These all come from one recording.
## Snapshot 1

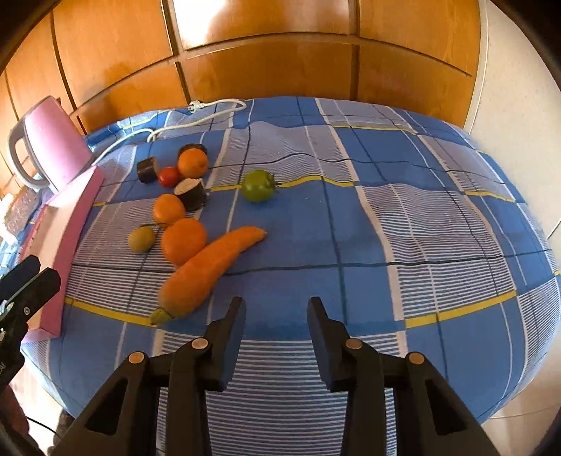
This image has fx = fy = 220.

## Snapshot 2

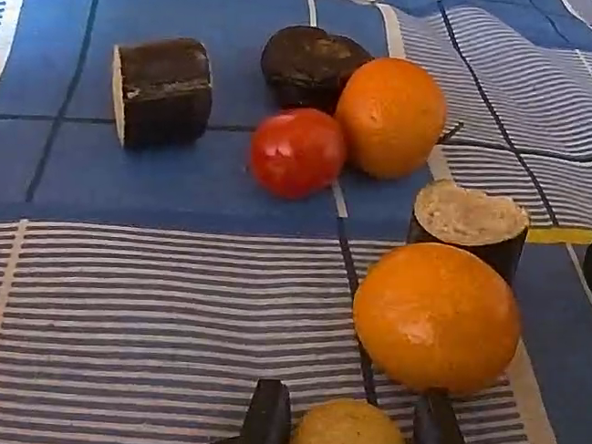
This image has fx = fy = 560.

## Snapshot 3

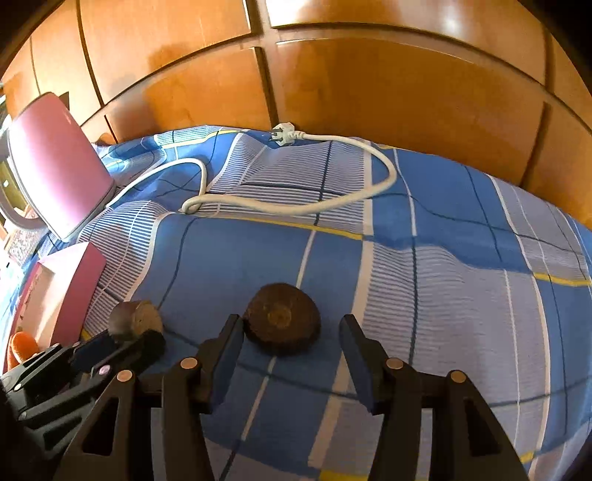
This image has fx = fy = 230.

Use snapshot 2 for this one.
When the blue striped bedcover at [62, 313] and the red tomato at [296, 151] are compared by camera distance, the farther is the red tomato.
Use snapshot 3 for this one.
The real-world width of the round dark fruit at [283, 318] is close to 3.9 centimetres.
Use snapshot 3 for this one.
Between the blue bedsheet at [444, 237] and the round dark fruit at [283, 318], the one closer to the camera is the round dark fruit.
